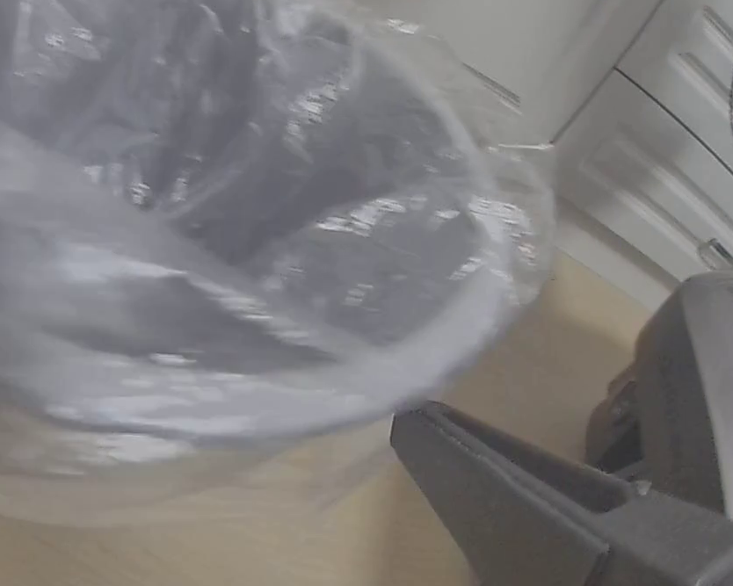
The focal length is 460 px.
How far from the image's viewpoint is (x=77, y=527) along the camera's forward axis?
22.1cm

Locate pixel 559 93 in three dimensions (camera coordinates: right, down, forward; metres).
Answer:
(0.263, -0.236, 0.569)

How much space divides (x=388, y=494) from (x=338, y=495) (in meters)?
0.044

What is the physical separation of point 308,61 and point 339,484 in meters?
0.287

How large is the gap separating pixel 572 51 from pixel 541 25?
0.052 metres

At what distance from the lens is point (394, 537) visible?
0.346 meters

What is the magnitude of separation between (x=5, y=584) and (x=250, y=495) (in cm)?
15.9

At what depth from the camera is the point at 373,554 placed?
0.330 metres

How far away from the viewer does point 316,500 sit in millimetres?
326

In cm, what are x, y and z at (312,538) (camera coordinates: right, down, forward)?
(-2.6, 16.8, 30.9)

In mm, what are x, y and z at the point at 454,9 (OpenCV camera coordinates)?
(127, -322, 497)

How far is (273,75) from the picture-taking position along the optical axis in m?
0.191

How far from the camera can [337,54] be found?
190 mm

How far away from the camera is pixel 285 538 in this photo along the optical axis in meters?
0.298

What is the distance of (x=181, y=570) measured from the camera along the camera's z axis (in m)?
0.248

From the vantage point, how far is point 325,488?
33.4 centimetres
